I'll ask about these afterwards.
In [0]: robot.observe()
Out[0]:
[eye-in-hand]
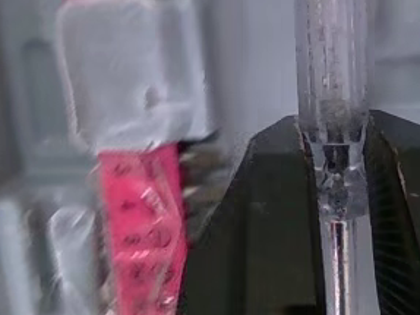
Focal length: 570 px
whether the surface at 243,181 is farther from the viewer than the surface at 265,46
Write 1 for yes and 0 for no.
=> 0
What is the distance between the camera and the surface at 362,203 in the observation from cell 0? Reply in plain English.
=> The surface at 362,203 in the observation from cell 0 appears at a camera distance of 101 mm.
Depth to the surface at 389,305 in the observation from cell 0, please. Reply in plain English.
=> The surface at 389,305 in the observation from cell 0 has a depth from the camera of 75 mm.
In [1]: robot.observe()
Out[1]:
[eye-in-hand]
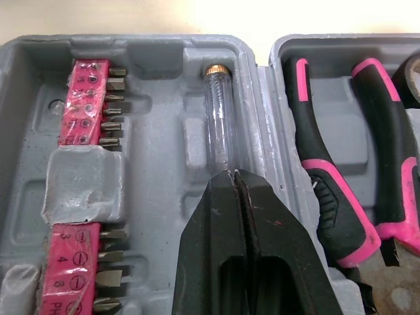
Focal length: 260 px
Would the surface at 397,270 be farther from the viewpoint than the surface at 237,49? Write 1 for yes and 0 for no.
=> 0
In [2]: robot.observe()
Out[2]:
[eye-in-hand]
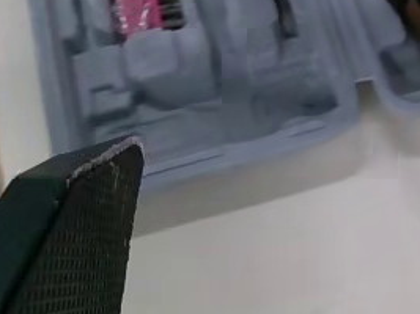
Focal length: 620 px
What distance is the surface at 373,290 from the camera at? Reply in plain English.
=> The surface at 373,290 has a depth from the camera of 234 mm.
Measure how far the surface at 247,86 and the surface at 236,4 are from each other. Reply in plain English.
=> Straight-line distance, the surface at 247,86 to the surface at 236,4: 37 mm.
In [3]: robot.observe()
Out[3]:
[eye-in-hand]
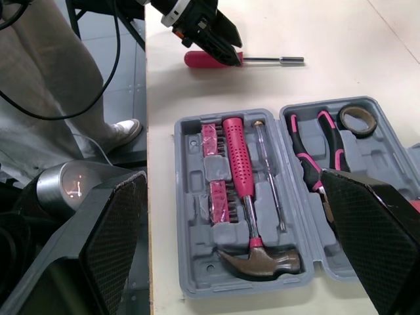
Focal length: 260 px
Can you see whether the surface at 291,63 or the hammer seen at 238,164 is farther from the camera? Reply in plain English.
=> Between the surface at 291,63 and the hammer seen at 238,164, the more distant from the lens is the surface at 291,63.
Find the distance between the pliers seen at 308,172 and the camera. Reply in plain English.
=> The estimated depth of the pliers seen at 308,172 from the camera is 272 mm.
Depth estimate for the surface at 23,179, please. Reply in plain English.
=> The distance between the lens and the surface at 23,179 is 659 mm.
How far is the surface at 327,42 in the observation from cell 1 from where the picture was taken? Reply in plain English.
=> The distance from the camera to the surface at 327,42 in the observation from cell 1 is 128 mm.
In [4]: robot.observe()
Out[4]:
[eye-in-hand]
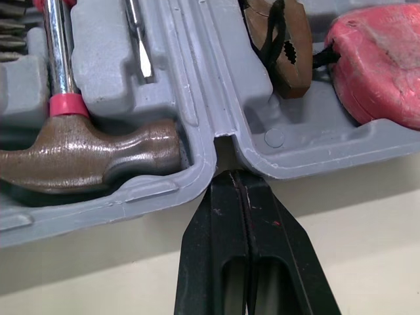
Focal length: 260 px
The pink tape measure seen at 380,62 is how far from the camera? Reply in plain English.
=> The estimated depth of the pink tape measure seen at 380,62 from the camera is 101 mm.
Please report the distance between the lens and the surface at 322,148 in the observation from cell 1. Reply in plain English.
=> The surface at 322,148 in the observation from cell 1 lies at roughly 107 mm from the camera.
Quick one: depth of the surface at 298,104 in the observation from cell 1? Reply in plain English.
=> Judging by eye, the surface at 298,104 in the observation from cell 1 is 113 mm from the camera.
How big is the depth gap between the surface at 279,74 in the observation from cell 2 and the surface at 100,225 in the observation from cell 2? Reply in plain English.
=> The additional distance from the camera to the surface at 279,74 in the observation from cell 2, beyond the surface at 100,225 in the observation from cell 2, is 162 mm.
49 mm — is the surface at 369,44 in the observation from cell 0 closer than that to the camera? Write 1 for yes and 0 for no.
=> 0
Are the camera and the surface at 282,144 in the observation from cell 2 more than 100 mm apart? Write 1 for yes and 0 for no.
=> 1
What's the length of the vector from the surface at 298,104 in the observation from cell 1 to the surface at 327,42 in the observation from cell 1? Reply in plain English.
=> The surface at 298,104 in the observation from cell 1 and the surface at 327,42 in the observation from cell 1 sit about 43 mm from each other.
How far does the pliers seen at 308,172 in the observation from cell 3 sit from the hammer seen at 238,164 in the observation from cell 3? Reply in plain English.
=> Between the hammer seen at 238,164 in the observation from cell 3 and the pliers seen at 308,172 in the observation from cell 3, the distance is 75 mm.
